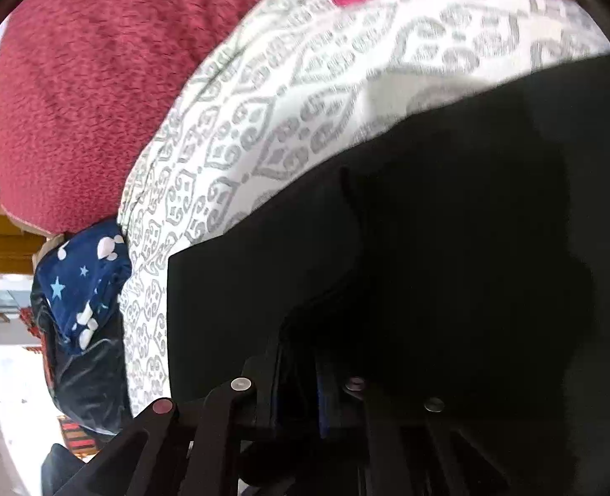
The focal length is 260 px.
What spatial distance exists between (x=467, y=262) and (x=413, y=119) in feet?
0.24

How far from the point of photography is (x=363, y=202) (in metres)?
0.12

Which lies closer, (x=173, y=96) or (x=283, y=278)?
(x=283, y=278)

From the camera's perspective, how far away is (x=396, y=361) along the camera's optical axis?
100mm

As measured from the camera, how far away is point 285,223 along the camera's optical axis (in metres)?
0.15

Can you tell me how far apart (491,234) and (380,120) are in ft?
0.29

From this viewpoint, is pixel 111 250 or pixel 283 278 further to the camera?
pixel 111 250

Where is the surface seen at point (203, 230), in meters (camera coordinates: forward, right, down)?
(0.242, -0.099, -0.018)

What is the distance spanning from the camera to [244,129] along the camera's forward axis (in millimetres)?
209

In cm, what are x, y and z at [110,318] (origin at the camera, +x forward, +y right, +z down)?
(45.4, -44.4, 15.6)

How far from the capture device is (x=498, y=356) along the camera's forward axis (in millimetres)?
73

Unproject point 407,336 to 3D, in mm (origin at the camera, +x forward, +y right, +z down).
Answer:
(99, 44, 37)

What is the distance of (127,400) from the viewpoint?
43.0 cm

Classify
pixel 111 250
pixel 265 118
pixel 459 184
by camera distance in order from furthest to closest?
pixel 111 250
pixel 265 118
pixel 459 184

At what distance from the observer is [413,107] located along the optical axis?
118 mm

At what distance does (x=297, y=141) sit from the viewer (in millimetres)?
169

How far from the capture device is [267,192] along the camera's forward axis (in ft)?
0.60

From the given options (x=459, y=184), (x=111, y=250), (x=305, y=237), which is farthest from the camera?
(x=111, y=250)

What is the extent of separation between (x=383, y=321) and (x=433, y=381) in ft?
0.12

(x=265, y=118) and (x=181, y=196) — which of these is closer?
(x=265, y=118)

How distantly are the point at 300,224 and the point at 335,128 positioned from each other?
0.218ft

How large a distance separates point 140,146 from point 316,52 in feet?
1.24

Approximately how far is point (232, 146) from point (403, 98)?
6.16 inches
